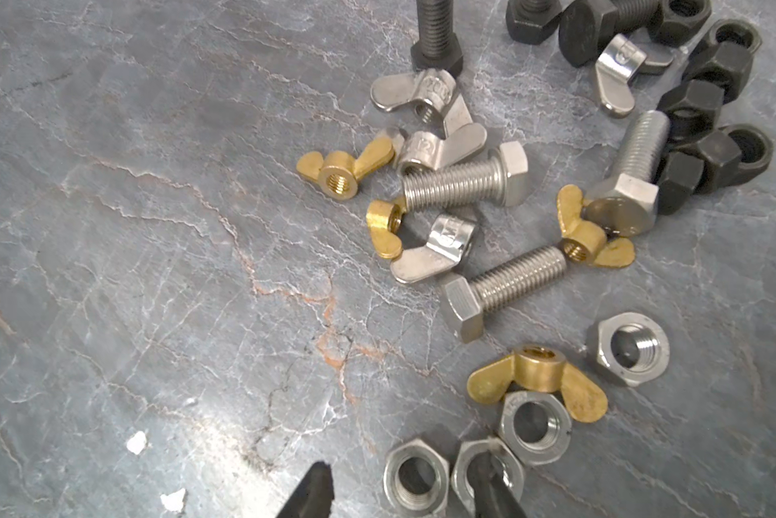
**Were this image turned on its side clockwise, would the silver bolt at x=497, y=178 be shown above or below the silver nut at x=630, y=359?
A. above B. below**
A. above

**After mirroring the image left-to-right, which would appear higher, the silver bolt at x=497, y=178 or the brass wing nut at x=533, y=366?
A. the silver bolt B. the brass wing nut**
A. the silver bolt

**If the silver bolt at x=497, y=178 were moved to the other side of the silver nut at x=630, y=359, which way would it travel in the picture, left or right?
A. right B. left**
A. right

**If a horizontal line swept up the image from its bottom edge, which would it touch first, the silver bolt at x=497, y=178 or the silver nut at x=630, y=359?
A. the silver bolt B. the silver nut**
B. the silver nut

